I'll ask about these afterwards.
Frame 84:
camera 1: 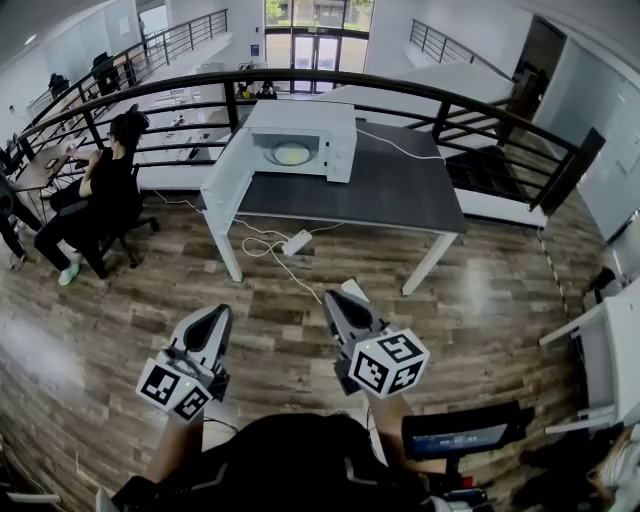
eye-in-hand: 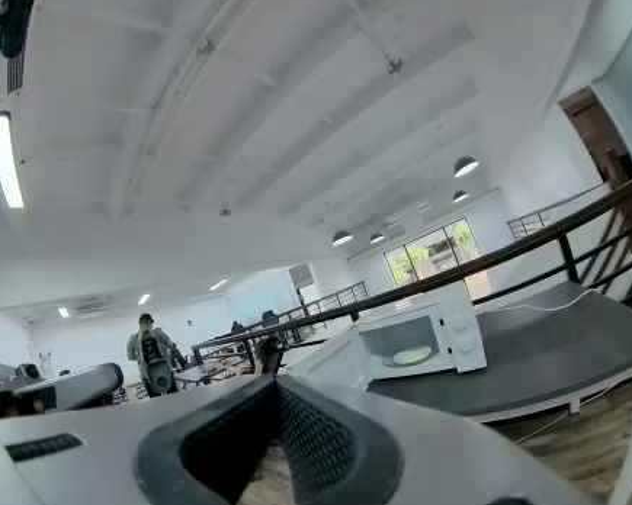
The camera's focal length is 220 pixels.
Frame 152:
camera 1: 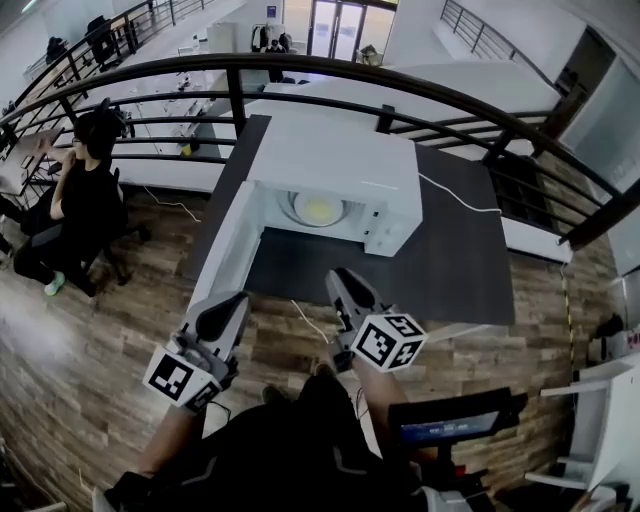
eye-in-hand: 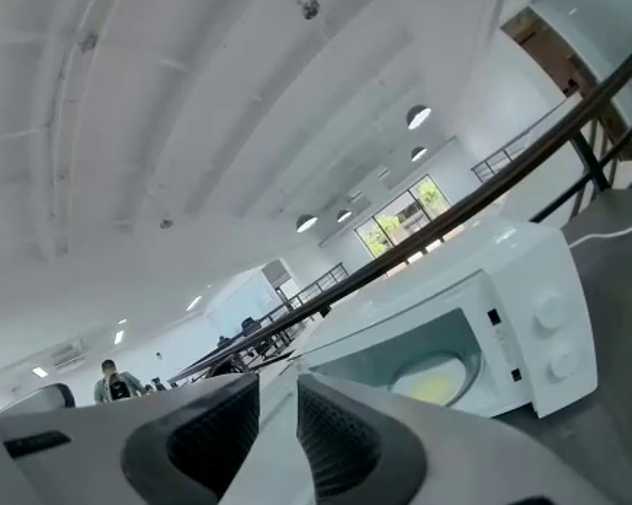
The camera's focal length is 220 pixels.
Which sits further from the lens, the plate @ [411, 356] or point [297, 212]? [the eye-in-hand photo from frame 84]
point [297, 212]
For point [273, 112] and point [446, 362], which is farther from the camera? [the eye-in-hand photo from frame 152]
point [273, 112]
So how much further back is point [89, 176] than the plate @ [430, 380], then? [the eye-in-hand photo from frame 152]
approximately 152 cm
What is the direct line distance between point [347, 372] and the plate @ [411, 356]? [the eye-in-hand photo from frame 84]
approximately 29 cm
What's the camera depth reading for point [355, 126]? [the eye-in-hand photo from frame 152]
approximately 525 cm
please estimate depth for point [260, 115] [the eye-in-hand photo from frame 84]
approximately 282 cm
